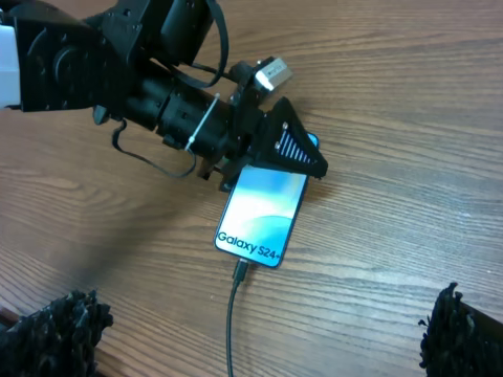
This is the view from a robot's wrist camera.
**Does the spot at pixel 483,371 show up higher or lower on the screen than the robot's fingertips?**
lower

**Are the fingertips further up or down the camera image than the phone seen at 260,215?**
down

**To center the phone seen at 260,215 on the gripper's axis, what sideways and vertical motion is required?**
left: 0.9 cm, down: 10.9 cm

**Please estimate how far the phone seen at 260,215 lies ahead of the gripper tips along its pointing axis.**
approximately 24.9 cm

